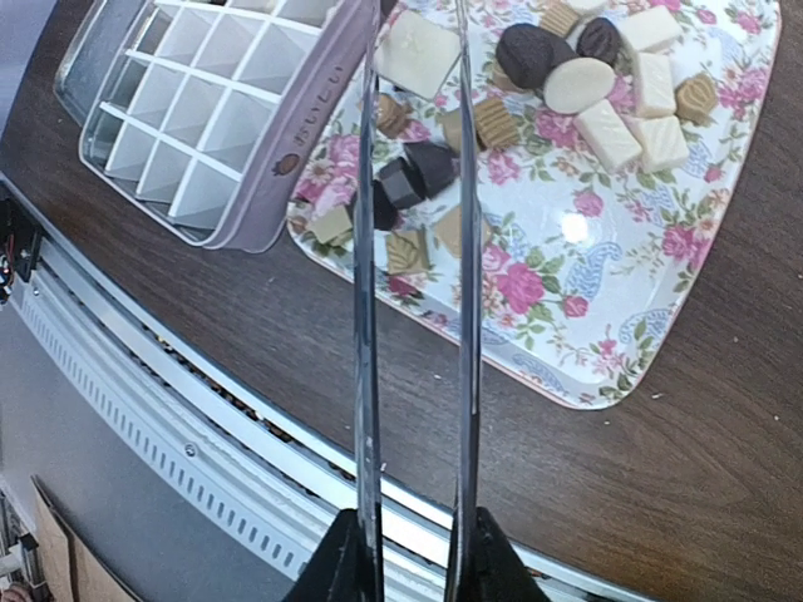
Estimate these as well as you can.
### How far across, left or right, is the chocolate at pixel (x=600, y=40) from the jaws, in cm? Just the number. Use signs: + is right.
10.1

### Check whether the white divided box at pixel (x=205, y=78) sits less than 60 cm away from the jaw tips. Return a boolean.
True

### How far do I shift left or right to line up with the tray at pixel (x=168, y=141), in cm? Just the number. Positive means right.
-15.0

